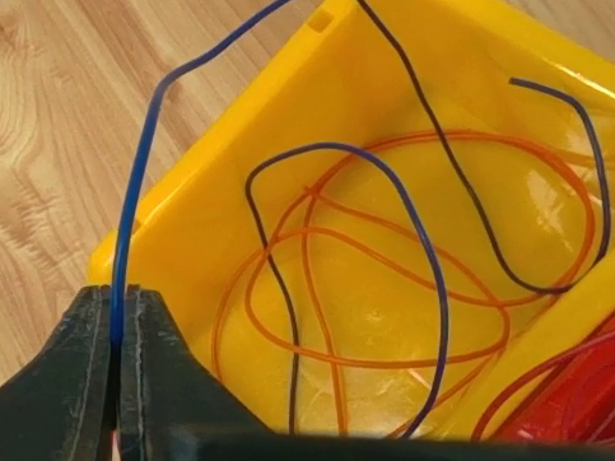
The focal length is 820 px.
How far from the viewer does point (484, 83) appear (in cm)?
28.8

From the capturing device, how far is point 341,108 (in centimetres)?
29.9

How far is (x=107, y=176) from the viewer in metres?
0.357

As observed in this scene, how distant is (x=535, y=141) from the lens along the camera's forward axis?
30.8cm

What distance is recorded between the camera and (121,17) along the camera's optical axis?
380mm

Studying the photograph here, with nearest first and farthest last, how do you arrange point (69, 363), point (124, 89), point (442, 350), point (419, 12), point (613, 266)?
point (69, 363) → point (613, 266) → point (419, 12) → point (442, 350) → point (124, 89)

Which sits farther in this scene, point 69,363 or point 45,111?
point 45,111

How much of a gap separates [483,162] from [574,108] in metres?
0.064

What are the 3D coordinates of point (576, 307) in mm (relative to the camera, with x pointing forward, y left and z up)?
(226, -64, -19)

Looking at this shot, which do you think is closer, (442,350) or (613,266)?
(613,266)

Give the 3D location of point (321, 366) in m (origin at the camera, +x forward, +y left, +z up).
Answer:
(0.312, -0.003, -0.050)

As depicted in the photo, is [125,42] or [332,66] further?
[125,42]

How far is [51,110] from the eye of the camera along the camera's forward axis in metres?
0.374

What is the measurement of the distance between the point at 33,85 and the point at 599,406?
11.03 inches

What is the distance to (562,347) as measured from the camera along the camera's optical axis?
22.4 cm

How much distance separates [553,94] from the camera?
261mm

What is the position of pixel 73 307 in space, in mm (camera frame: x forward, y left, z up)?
(127, 37, -12)

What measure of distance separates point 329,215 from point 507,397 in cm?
12.3

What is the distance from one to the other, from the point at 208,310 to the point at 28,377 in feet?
0.742

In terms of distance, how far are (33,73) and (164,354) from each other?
312 millimetres

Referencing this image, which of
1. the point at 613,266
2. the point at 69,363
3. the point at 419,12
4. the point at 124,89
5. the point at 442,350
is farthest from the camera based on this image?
the point at 124,89

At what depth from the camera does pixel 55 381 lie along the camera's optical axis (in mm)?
94

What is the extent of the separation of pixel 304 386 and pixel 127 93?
155 millimetres
